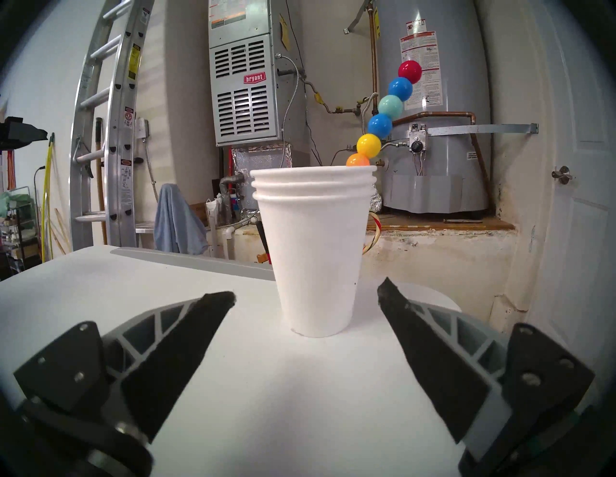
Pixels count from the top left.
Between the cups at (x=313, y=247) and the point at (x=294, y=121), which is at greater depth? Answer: Farther: the point at (x=294, y=121)
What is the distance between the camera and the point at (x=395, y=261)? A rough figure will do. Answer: The depth is 114 cm.
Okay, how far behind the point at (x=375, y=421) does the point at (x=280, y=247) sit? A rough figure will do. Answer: 5 cm.
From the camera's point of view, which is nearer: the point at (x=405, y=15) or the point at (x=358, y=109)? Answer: The point at (x=405, y=15) is in front.
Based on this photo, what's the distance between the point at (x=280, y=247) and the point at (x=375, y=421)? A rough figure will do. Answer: Just about 12 cm.
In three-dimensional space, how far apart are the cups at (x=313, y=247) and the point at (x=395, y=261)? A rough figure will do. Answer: About 110 cm apart.
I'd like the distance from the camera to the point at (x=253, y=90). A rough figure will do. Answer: 108 cm.
